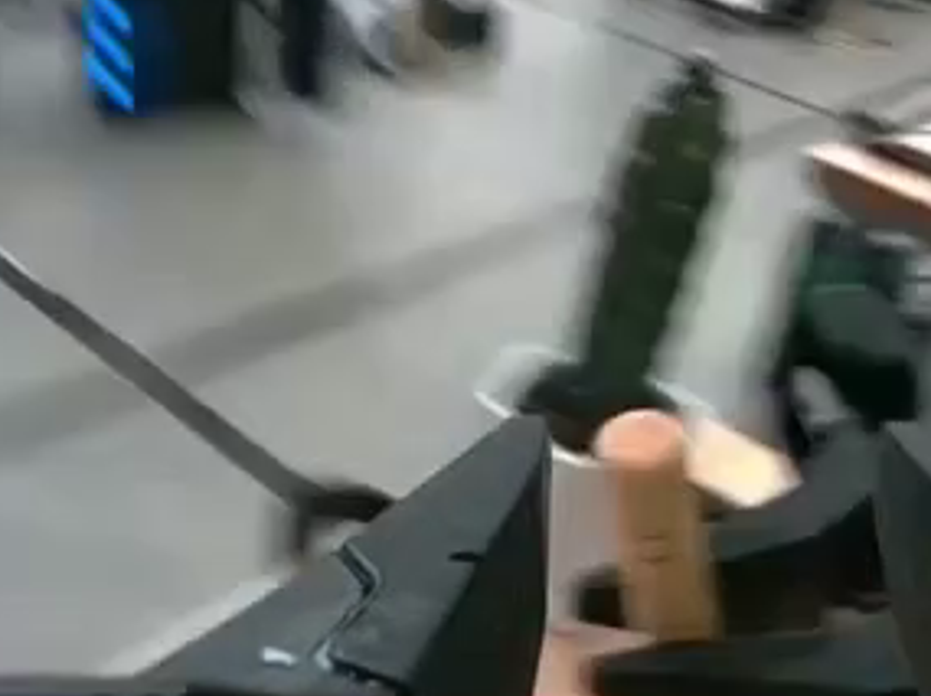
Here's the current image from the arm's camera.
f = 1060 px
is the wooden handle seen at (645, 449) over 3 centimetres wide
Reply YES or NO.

NO

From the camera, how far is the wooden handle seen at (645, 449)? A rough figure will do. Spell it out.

twenty centimetres

